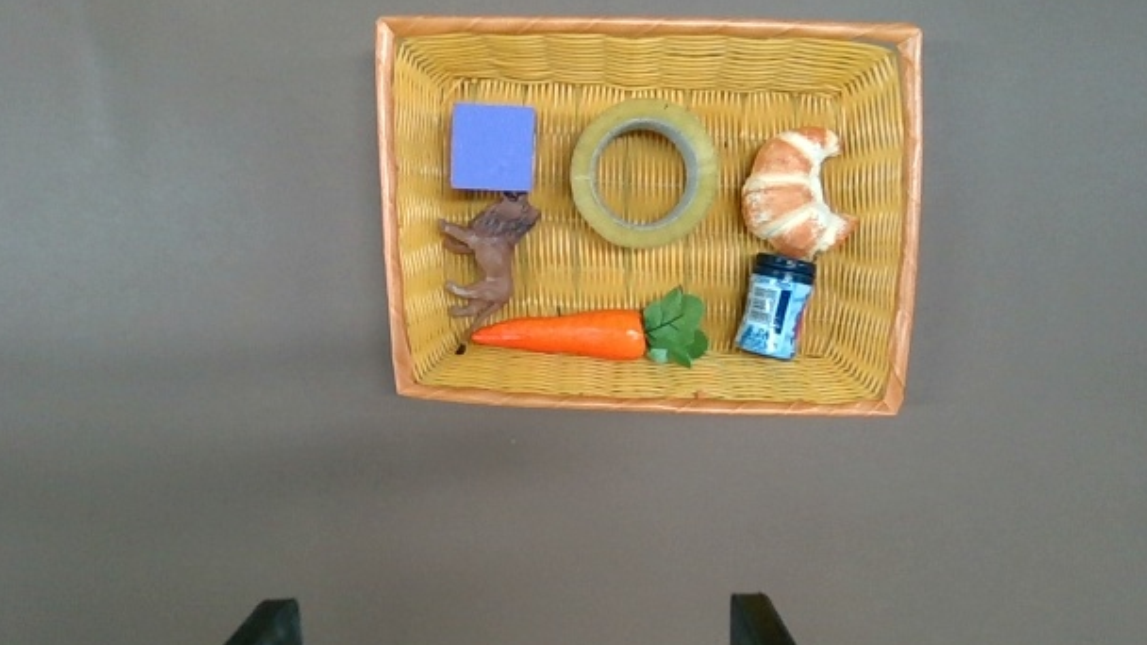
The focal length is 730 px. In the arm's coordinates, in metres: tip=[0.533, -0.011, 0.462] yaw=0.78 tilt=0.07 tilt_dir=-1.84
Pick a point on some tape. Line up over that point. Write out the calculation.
Tape: at (644, 114)
Where the gripper would land: (582, 335)
Offset right in the picture ≈ 0.048 m
Offset up in the picture ≈ 0.168 m
Picture right, in the arm's axes = (cos(yaw), sin(yaw)) = (cos(0.78), sin(0.78)) = (0.711, 0.703)
Picture up, in the arm's axes = (-sin(yaw), cos(yaw)) = (-0.703, 0.711)
Move = offset right × picture right + offset up × picture up = 0.048 × (0.711, 0.703) + 0.168 × (-0.703, 0.711) = (-0.084, 0.153) m
Target = tip + move = (0.533, -0.011) + (-0.084, 0.153) = (0.449, 0.142) m
Length of the move = √((-0.084)² + 0.153²) = 0.175 m
Lined up before moving (within 0.02 m)? 0.175 ≥ 0.02, so no
